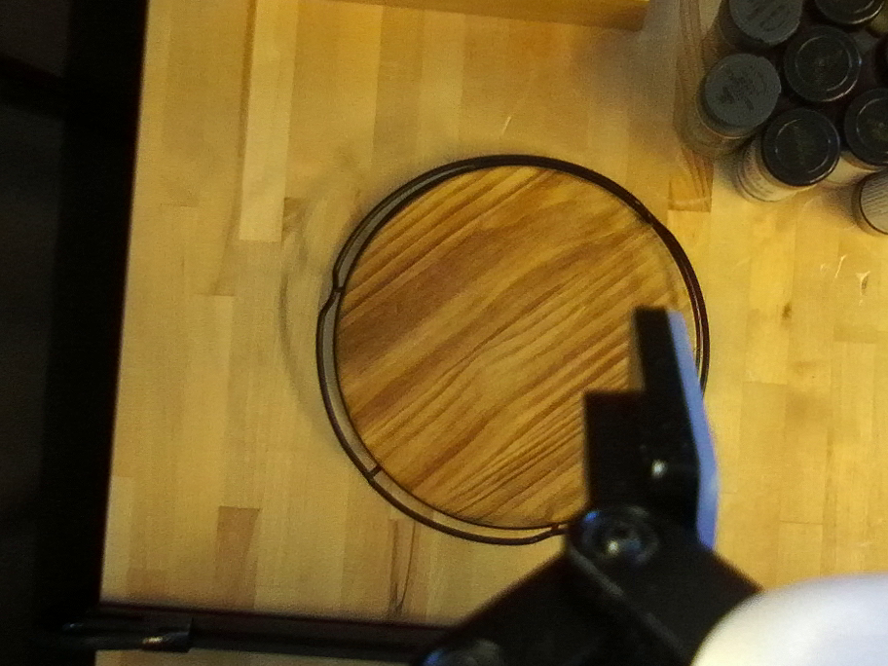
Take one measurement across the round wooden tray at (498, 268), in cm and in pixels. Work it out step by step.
True size ≈ 24.5 cm
Edges: (367, 477), (628, 194)
Size in the image = sqrt((628 - 367)^2 + (477 - 194)^2) = 385 px
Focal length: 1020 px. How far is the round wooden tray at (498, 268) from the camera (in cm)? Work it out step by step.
Depth = focal length * true size / size in the image = 1020 * 24.5 / 385 = 64.9 cm
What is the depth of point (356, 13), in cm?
68.0
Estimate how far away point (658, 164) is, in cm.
67.3
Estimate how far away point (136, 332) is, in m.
0.677
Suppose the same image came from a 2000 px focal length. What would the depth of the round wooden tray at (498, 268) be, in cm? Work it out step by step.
Depth = focal length * true size / size in the image = 2000 * 24.5 / 385 = 127.3 cm
